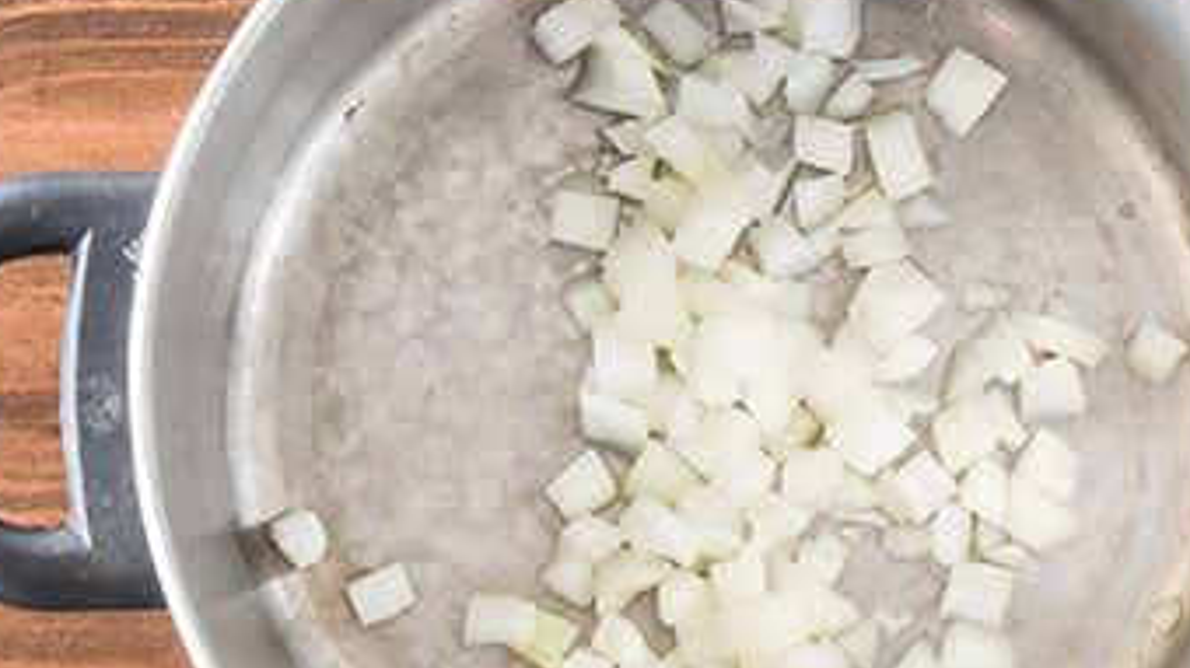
The range from the camera to the pot handle at x=85, y=389 is 49.0 cm.
From the lens, the stainless steel pot is about 54.7 cm away.
From where the picture was taken, the spot at x=740, y=452 is about 53.6 cm away.
The distance from the camera to the spot at x=435, y=22 is 55.8 cm.
The depth at the spot at x=960, y=358 is 54.4 cm.
Relative to the camera, the spot at x=691, y=96 sits at a depth of 54.7 cm.
